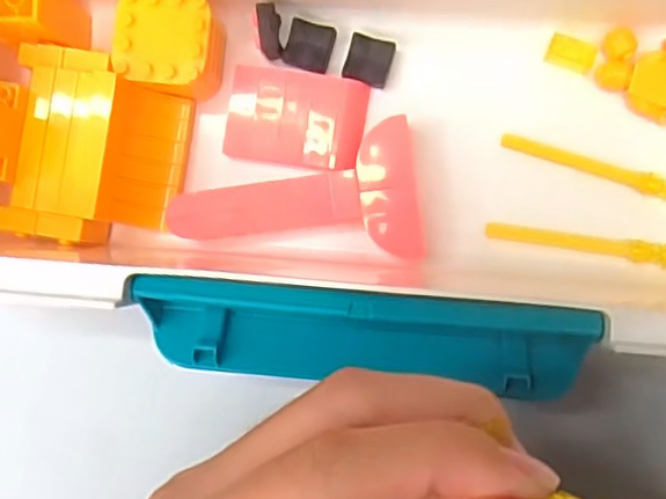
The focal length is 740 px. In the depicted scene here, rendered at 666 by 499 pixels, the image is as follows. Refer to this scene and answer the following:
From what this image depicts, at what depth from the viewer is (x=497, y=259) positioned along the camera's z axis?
256 mm

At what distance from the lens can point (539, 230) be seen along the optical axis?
25.6cm

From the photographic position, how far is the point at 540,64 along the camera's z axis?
9.99 inches

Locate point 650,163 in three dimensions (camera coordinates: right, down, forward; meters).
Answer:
(0.109, -0.029, 0.252)

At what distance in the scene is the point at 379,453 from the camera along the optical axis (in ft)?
0.45

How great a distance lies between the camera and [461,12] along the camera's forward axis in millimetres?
257

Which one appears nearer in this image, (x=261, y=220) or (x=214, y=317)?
(x=214, y=317)

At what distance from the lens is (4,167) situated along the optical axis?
240mm

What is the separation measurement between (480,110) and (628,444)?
124 millimetres

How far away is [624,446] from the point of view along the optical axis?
0.815 ft

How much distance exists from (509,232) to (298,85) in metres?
0.09

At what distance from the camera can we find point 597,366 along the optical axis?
0.25 m

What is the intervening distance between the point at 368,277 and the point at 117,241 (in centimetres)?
9.3

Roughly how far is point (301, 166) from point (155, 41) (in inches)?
2.53

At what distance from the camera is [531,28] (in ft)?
0.83

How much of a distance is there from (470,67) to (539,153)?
0.04 metres

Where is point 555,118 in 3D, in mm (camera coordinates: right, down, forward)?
(77, -45, 255)

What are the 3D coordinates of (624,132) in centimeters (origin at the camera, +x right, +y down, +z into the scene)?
(10.0, -4.0, 25.3)

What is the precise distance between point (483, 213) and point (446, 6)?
2.91 inches

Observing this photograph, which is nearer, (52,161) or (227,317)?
(227,317)

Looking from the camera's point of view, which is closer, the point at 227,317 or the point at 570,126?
the point at 227,317
